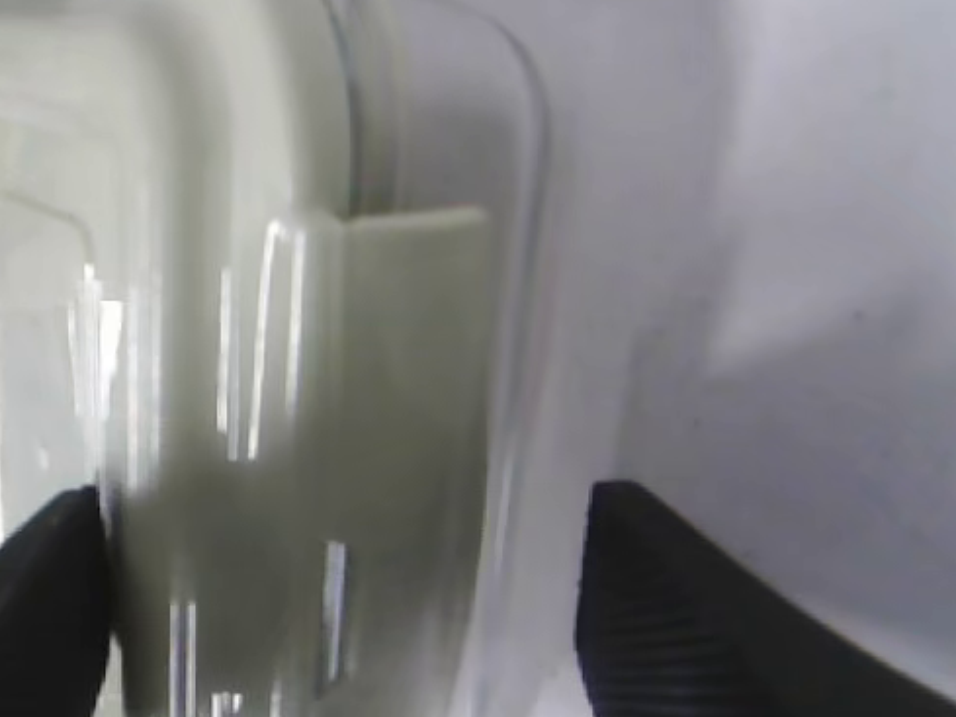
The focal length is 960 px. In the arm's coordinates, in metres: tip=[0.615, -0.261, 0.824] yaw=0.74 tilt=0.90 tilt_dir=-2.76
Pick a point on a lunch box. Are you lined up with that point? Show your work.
Lunch box: pixel (214, 405)
Spot straight below the gripper: (345, 550)
Offset right in the image: about 0.012 m (measured parallel to the ground, though from here the point appears left of the landing spot)
Offset up in the image: about 0.025 m
Image right, in the arm's axes = (cos(yaw), sin(yaw)) = (cos(0.74), sin(0.74)) = (0.738, 0.674)
Image up, in the arm's axes = (-sin(yaw), cos(yaw)) = (-0.674, 0.738)
Move = offset right * image right + offset up * image up = 0.012 * (0.738, 0.674) + 0.025 * (-0.674, 0.738) = (-0.008, 0.027) m
New position = tip + move = (0.615, -0.261) + (-0.008, 0.027) = (0.607, -0.234) m
Distance to move = sqrt((-0.008)^2 + 0.027^2) = 0.028 m
Lined up (within 0.02 m)? 0.028 >= 0.02, so no
